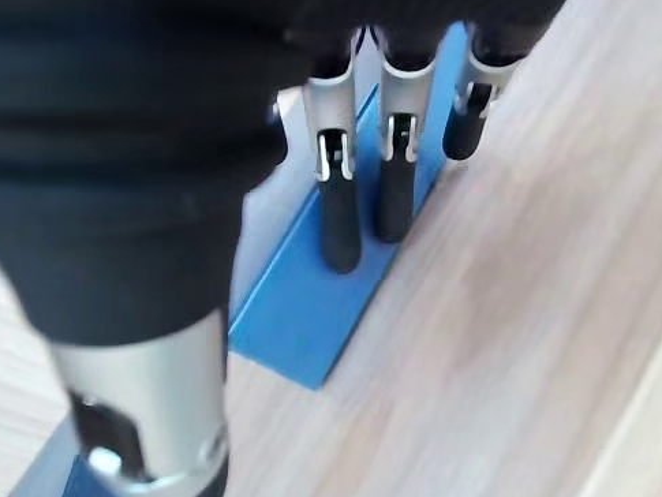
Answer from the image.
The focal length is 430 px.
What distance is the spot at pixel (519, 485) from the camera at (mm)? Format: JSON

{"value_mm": 122}

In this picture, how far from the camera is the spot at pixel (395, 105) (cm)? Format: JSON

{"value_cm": 14.2}

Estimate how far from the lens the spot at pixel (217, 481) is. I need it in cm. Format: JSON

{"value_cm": 10.0}

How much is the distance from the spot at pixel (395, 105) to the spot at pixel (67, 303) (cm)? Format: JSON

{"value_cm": 11.2}

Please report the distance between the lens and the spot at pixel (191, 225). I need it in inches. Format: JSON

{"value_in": 2.5}

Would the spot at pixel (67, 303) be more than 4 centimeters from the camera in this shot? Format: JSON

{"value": true}

